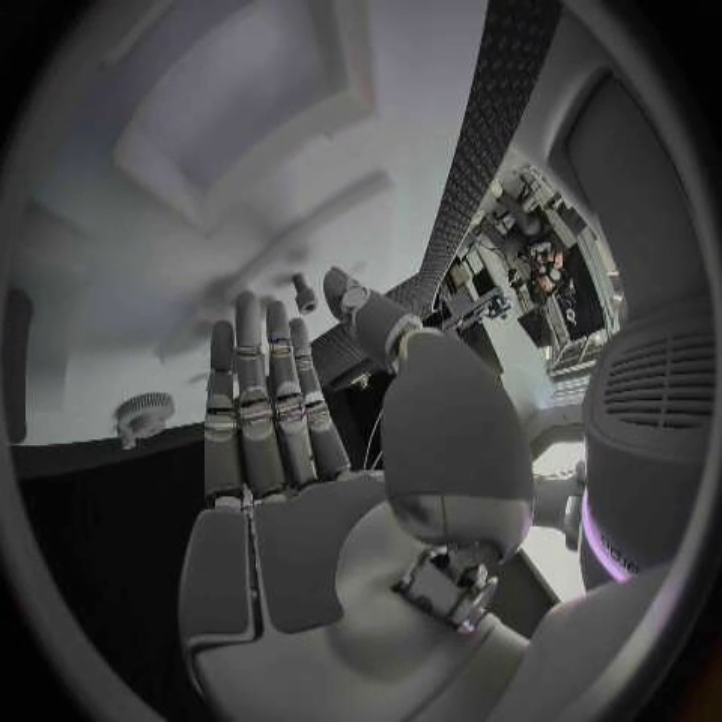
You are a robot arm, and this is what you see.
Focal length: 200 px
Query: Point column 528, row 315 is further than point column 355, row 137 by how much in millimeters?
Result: about 2118 millimeters
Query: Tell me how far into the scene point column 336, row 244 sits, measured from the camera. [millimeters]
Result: about 129 millimeters
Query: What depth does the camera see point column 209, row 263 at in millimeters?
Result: about 84 millimeters
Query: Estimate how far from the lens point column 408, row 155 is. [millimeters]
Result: about 90 millimeters
